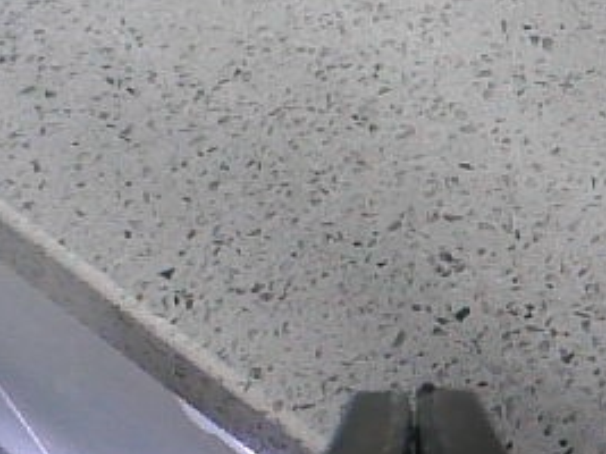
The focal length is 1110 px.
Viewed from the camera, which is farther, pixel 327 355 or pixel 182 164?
pixel 182 164

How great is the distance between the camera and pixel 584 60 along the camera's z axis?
0.906 feet

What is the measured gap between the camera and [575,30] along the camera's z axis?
0.924 feet

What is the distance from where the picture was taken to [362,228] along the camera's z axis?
253mm

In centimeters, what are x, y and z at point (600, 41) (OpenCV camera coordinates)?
(7.6, -4.7, 27.9)

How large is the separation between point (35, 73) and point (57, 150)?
0.025 meters

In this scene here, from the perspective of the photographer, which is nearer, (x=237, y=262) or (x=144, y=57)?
(x=237, y=262)

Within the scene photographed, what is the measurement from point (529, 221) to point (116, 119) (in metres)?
0.101

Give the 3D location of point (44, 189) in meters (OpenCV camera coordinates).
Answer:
(-0.059, -0.009, 0.264)

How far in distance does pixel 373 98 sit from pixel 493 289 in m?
0.059

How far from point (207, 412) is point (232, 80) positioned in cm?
8.1

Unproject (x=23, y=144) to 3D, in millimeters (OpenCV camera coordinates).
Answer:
(-65, -20, 270)

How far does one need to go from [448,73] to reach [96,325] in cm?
10.4

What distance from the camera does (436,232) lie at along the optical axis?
0.252m

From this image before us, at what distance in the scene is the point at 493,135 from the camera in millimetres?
265

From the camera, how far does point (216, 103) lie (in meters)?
0.274

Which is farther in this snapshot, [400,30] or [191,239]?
[400,30]

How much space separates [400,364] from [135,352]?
63 millimetres

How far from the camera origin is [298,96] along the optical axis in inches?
10.78

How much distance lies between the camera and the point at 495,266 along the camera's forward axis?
24.7cm

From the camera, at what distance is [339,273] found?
24.7cm
